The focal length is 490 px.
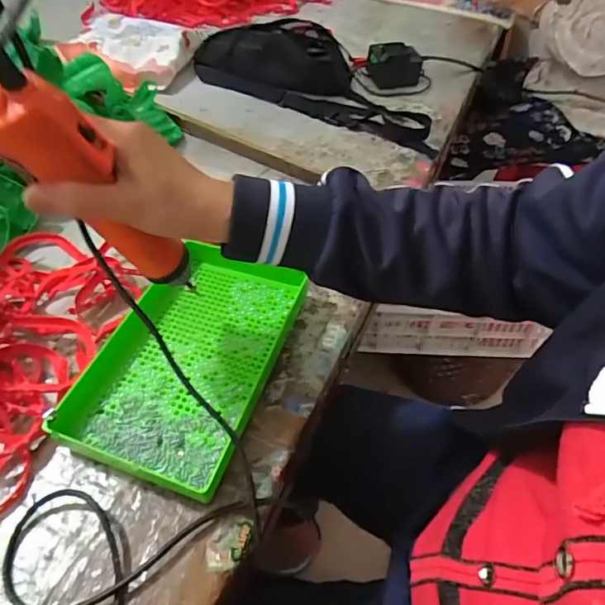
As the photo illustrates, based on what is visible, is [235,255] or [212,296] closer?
[235,255]

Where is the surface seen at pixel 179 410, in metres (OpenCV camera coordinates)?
(-0.109, 0.096, 0.433)

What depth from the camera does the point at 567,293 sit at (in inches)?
13.08

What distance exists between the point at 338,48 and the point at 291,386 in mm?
661

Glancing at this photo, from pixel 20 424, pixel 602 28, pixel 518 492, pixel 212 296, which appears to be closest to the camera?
pixel 518 492

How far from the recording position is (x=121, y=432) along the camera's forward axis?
0.419 m

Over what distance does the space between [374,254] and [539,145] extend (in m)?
0.959

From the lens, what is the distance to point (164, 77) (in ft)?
2.679

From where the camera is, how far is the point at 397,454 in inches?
20.40

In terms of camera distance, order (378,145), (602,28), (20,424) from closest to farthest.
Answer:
(20,424) < (378,145) < (602,28)

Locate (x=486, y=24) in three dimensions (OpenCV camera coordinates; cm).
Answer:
(40.9, -61.8, 108.7)

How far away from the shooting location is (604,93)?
3.294 feet

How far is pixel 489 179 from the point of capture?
123.0cm

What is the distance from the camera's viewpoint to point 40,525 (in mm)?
380

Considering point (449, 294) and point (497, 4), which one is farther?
point (497, 4)

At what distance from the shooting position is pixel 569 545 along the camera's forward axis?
0.674 ft

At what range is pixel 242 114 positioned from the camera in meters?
0.804

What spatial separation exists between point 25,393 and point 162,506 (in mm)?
163

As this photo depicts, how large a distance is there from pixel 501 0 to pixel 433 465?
103.5cm

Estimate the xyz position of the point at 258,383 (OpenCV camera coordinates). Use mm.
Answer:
(-41, 75, 454)

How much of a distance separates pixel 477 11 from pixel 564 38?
0.878 feet

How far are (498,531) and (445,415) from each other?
0.703ft

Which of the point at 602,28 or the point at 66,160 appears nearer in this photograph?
the point at 66,160
